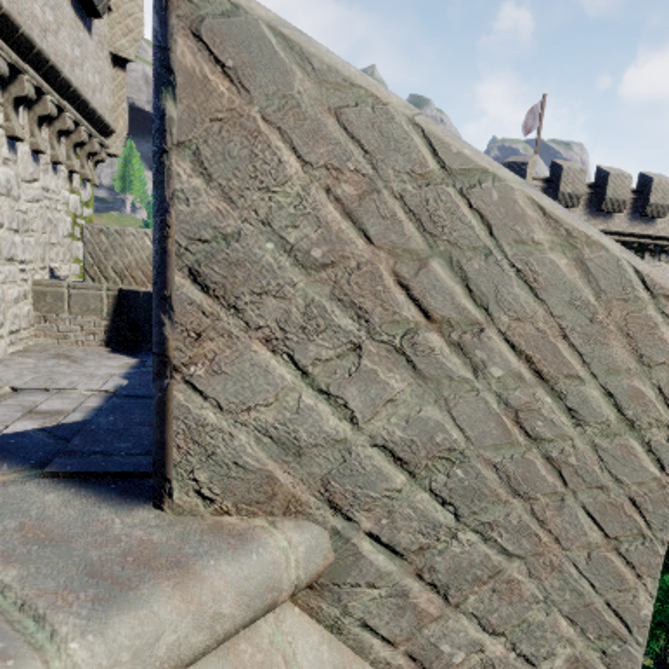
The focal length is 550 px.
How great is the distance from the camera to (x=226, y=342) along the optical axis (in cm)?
107

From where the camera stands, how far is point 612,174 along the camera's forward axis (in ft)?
92.5

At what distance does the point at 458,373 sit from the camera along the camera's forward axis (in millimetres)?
1150

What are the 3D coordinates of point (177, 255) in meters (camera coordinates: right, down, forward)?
(-0.28, -0.14, 1.04)

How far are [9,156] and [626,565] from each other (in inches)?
380

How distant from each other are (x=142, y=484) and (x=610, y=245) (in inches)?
45.5

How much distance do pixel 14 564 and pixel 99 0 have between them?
12.6m

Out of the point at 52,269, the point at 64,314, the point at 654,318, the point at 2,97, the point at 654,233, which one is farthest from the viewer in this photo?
the point at 654,233

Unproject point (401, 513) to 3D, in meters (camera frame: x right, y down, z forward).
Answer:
(0.15, 0.39, 1.16)

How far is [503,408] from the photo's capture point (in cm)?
118

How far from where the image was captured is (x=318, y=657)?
3.66ft

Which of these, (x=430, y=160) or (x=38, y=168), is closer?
(x=430, y=160)

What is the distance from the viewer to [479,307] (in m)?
1.14

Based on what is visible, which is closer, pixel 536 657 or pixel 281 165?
pixel 281 165

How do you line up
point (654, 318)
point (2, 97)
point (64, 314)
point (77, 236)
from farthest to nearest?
point (77, 236) → point (64, 314) → point (2, 97) → point (654, 318)

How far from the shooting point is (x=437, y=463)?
1.17m

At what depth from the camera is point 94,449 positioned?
1407 mm

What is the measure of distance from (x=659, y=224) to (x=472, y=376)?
33.5m

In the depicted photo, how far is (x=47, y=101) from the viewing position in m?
9.43

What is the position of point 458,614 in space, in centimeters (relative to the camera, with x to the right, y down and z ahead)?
(29, 66, 122)

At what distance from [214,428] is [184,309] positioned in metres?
0.24

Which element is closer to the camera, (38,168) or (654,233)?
(38,168)

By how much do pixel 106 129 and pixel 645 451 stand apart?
14029 millimetres
